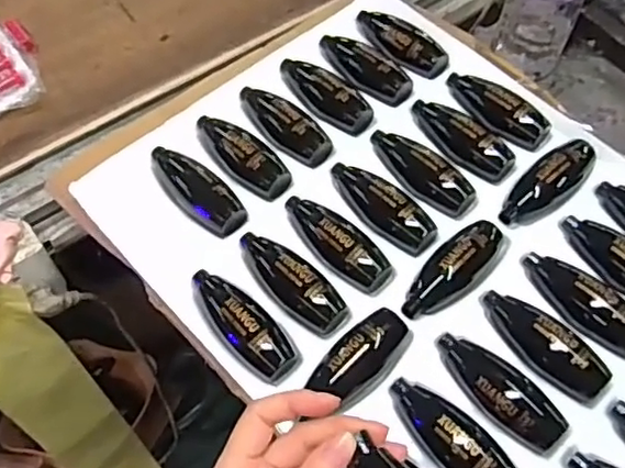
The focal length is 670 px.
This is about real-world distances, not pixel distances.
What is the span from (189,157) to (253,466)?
317mm

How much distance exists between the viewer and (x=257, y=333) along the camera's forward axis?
0.478 metres

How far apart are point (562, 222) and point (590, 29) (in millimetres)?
221

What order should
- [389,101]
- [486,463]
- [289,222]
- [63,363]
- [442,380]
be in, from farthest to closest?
1. [63,363]
2. [389,101]
3. [289,222]
4. [442,380]
5. [486,463]

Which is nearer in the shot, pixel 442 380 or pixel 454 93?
pixel 442 380

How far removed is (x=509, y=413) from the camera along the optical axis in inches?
17.70

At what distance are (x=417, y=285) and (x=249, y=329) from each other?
135 millimetres

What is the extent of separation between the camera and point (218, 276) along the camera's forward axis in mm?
521

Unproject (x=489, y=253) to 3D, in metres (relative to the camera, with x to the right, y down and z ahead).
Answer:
(0.140, 0.015, 0.527)

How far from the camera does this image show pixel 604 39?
63.8cm

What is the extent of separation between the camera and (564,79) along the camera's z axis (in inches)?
26.58

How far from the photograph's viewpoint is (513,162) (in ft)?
1.886

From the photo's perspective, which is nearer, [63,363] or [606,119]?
[606,119]

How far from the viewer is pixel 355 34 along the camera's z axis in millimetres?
662

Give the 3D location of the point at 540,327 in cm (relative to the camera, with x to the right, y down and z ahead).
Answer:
(16.5, 6.8, 47.9)

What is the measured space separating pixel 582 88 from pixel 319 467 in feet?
1.691

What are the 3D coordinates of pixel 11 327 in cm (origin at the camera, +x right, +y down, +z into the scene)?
(-29.3, 9.1, 64.5)

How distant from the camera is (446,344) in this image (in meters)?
0.489

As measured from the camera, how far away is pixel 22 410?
2.465ft

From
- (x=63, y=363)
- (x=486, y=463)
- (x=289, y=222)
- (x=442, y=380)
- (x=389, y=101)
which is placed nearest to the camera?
(x=486, y=463)

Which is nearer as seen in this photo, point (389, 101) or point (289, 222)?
point (289, 222)

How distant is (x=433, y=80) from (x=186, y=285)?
0.993ft

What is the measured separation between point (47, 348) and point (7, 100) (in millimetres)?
261
